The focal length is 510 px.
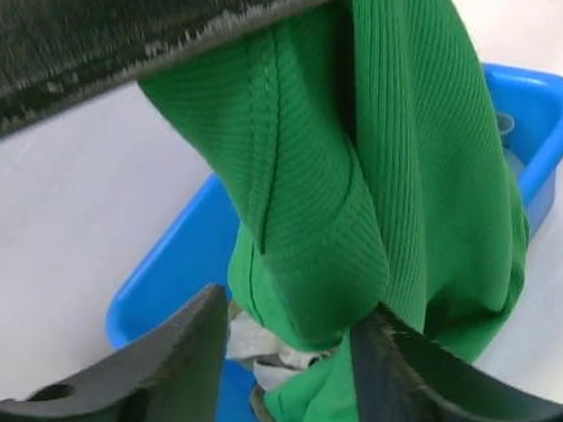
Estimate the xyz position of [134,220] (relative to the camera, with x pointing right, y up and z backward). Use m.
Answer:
(-0.188, -0.013, -0.664)

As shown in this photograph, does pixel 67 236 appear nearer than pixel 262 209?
No

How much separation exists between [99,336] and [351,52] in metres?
0.665

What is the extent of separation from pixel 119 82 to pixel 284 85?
32 millimetres

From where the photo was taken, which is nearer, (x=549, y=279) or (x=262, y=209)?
(x=262, y=209)

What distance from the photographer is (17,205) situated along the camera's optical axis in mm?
566

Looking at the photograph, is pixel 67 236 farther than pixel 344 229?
Yes

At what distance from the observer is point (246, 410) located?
46.5 cm

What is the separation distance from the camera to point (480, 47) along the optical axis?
2.048ft

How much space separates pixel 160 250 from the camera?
528mm

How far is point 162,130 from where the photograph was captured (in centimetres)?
65.2

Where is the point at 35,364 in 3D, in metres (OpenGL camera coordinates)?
(-0.305, -0.191, -0.635)

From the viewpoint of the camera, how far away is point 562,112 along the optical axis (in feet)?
1.234

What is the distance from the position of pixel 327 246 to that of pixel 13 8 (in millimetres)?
71

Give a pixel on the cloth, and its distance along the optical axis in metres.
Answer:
(404, 171), 0.112 metres

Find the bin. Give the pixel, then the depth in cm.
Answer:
[164, 289], 53.7 cm

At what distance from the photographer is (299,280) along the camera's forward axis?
116 mm

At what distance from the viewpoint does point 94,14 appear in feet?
0.217

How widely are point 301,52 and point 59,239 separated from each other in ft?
1.916
